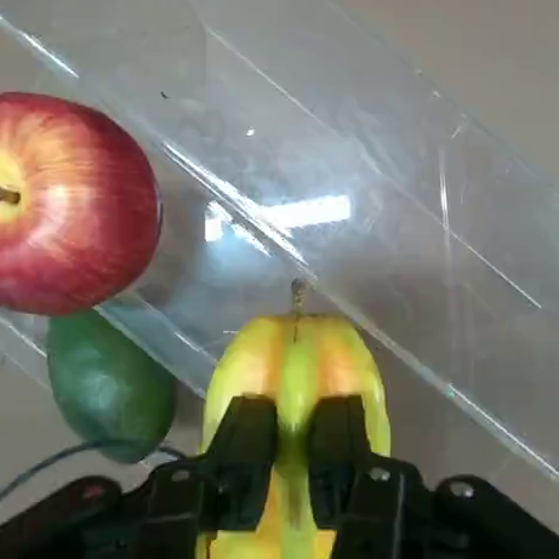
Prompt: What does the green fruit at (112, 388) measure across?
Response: ~2.0 inches

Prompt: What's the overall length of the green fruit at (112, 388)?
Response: ~3.1 inches

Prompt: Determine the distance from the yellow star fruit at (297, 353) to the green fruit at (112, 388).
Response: ~5.0 inches

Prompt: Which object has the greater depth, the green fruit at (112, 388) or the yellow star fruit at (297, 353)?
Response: the green fruit

